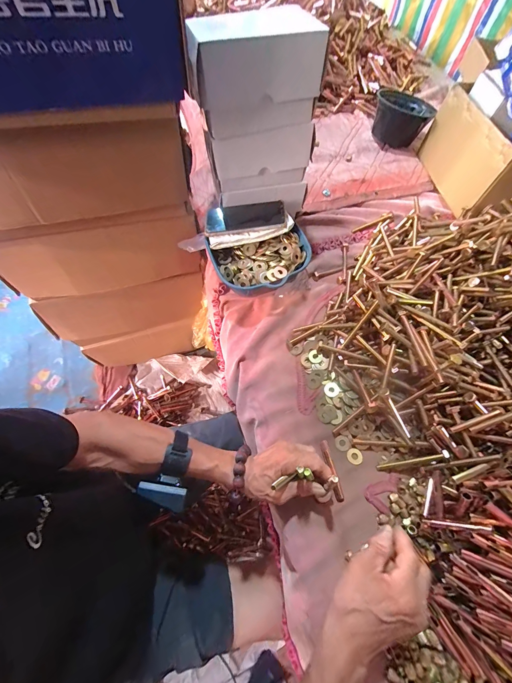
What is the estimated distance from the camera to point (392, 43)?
88.8cm

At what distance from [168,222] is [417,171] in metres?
0.665

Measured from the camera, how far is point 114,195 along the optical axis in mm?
459

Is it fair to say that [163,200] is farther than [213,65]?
Yes

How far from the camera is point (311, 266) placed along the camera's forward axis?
59.0 centimetres

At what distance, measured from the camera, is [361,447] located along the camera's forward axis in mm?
459

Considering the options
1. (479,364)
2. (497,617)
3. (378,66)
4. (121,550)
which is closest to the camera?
(497,617)

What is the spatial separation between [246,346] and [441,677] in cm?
50.0

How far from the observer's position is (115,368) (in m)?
0.955

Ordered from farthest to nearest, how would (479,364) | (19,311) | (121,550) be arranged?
1. (19,311)
2. (479,364)
3. (121,550)

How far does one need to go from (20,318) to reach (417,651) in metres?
1.321

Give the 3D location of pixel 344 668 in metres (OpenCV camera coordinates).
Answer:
(0.088, 0.327, 0.276)

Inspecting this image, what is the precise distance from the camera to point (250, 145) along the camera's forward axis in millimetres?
469

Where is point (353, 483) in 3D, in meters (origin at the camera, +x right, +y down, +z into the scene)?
(0.153, 0.224, 0.434)

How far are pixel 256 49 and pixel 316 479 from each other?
1.918ft

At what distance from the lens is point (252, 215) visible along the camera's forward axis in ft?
1.879

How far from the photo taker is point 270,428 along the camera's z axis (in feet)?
1.525

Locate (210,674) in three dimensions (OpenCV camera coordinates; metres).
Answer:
(-0.112, 0.810, 0.671)

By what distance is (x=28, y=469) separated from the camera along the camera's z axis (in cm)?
28.7

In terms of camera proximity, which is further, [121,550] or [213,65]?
[121,550]

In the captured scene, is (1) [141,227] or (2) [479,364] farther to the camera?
(1) [141,227]

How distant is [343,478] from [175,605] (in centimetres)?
36.2

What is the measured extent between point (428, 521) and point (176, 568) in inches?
18.27
